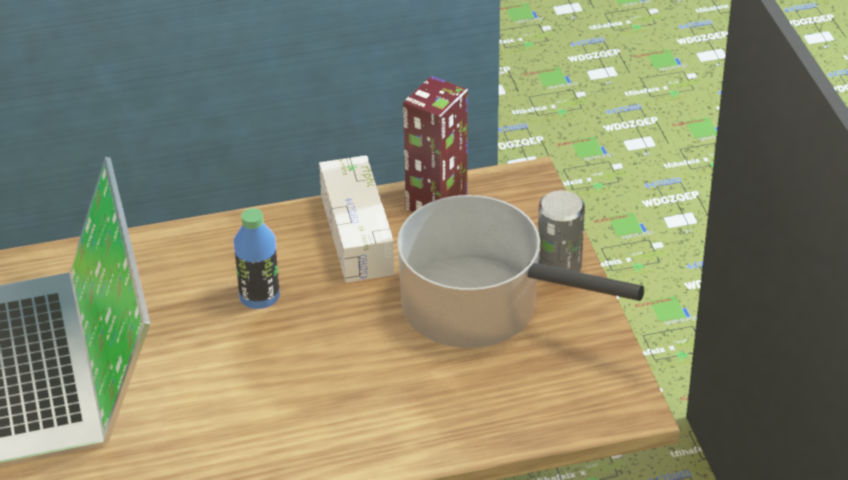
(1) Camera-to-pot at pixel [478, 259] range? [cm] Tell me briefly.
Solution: About 291 centimeters.
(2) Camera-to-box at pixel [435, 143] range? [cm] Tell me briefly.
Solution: About 288 centimeters.
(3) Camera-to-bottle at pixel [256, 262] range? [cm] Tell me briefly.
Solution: About 279 centimeters.
